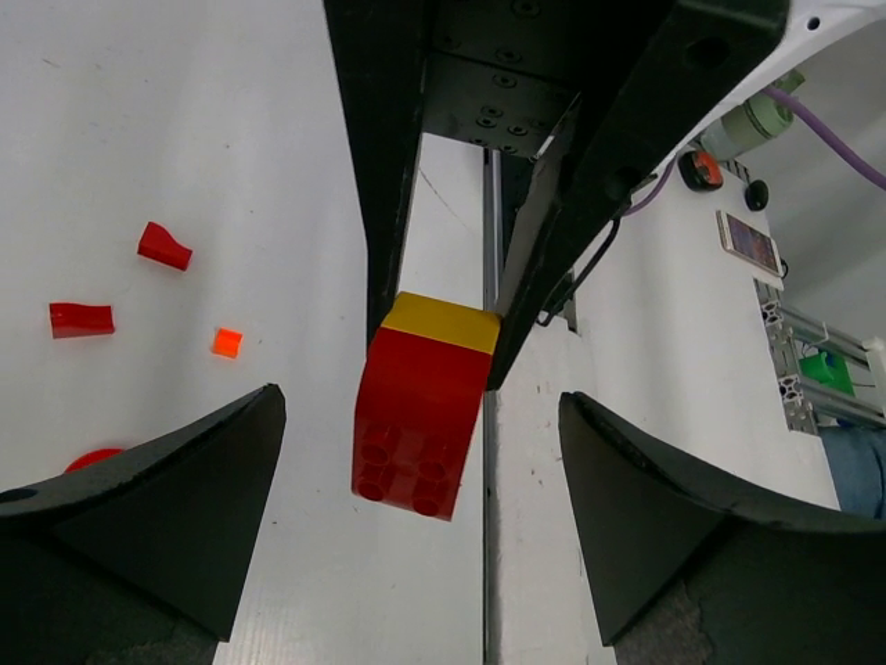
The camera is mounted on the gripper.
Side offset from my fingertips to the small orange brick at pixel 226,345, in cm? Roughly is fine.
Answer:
14 centimeters to the left
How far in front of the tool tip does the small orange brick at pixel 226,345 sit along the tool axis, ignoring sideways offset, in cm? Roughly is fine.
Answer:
about 15 centimeters
